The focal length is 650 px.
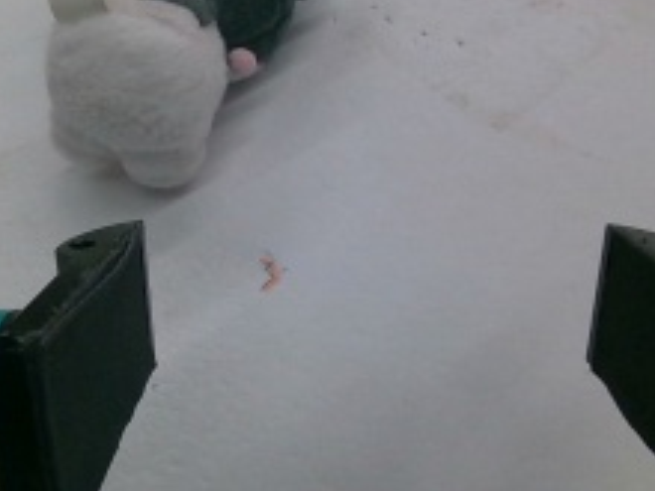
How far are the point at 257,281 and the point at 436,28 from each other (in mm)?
128

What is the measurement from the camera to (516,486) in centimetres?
14.5

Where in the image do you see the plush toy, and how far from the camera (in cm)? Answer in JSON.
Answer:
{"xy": [171, 28], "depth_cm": 16.8}

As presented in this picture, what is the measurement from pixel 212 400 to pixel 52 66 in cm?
9.6

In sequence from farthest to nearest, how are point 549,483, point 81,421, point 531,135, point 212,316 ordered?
point 531,135 → point 212,316 → point 549,483 → point 81,421

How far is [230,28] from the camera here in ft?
0.643

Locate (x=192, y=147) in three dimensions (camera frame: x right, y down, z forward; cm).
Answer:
(-3.8, -2.8, 18.0)

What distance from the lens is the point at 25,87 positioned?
9.16 inches

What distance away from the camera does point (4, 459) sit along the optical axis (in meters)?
0.069

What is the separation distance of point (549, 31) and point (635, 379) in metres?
0.182

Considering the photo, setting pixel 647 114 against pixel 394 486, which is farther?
pixel 647 114

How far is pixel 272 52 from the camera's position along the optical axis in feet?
0.782

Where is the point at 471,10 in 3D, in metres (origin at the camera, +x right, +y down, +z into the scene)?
(0.056, -0.092, 0.250)

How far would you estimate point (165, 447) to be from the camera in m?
0.152

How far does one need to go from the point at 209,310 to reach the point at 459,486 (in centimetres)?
7.6

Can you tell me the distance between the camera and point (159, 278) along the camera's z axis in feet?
0.591

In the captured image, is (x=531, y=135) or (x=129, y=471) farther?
(x=531, y=135)

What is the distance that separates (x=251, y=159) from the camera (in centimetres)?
20.7
